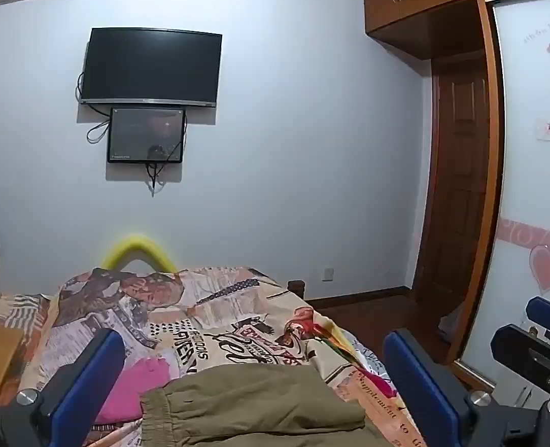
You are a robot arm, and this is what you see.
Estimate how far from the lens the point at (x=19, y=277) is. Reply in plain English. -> From the viewpoint of this photo, the point at (x=19, y=277) is 1.29 m away.
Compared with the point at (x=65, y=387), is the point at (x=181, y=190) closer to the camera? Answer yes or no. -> No
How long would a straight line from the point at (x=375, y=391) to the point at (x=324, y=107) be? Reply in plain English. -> The 3D distance between the point at (x=375, y=391) and the point at (x=324, y=107) comes to 1.73 m.
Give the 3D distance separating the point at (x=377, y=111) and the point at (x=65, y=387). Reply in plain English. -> A straight line from the point at (x=377, y=111) to the point at (x=65, y=387) would be 2.33 m long.
